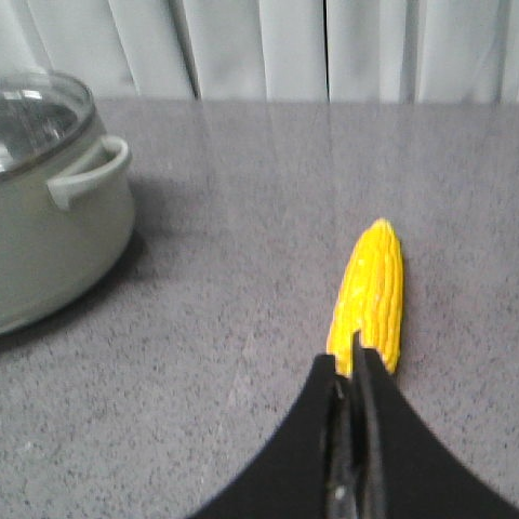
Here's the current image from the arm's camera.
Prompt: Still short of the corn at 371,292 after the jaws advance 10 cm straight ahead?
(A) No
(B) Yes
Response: B

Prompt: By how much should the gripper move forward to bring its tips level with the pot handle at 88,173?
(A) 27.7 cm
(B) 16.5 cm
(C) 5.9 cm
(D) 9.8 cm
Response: A

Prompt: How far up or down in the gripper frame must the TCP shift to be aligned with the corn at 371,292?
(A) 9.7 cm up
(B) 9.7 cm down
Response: B

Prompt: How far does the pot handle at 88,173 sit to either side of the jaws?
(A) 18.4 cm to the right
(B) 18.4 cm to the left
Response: B

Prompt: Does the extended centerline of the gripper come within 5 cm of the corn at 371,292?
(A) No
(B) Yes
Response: A

